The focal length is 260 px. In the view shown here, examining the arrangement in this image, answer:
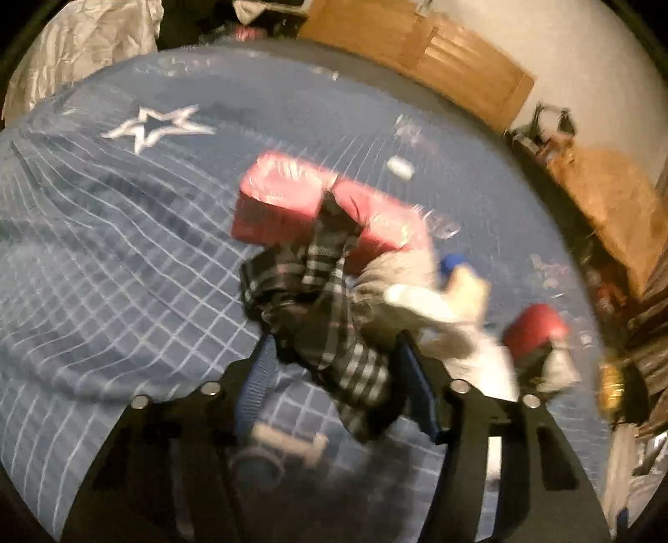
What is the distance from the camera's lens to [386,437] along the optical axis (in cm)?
11.8

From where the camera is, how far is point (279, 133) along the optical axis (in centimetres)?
26.7

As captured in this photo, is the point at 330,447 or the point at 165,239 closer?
the point at 330,447

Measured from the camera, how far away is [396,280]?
0.13 meters

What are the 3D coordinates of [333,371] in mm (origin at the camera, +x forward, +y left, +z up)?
(113, 1, -45)

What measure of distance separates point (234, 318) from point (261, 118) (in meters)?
0.28

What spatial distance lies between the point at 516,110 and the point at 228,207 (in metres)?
1.83

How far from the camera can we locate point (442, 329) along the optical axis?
0.352ft

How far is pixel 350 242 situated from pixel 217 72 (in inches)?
21.79

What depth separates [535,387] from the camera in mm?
132

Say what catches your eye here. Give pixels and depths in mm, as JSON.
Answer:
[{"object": "red packet", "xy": [292, 200], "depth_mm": 144}, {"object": "black-and-white plaid wrapper", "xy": [329, 317], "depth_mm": 110}]

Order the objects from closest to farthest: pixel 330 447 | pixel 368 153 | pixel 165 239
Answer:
pixel 330 447
pixel 165 239
pixel 368 153

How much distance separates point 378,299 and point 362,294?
0.43 inches

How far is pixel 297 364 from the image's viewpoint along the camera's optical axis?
0.13 meters

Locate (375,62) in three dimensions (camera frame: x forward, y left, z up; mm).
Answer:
(1179, -246, 1335)

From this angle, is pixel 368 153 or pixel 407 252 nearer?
pixel 407 252

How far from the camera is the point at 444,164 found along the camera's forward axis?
404 millimetres

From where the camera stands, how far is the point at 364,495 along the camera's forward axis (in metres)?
0.10
